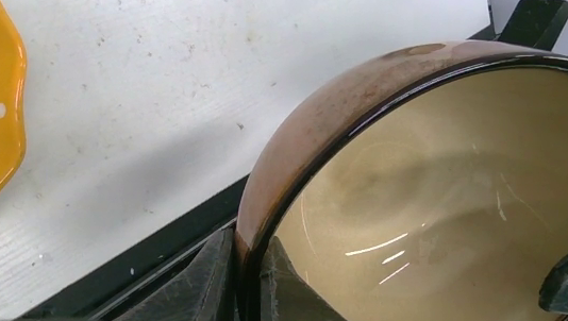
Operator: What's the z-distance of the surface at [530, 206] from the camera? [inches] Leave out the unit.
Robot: 6.7
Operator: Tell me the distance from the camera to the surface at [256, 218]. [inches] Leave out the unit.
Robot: 4.4
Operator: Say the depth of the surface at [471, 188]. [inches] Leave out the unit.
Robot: 6.9
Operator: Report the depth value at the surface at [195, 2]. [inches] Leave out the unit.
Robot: 13.2
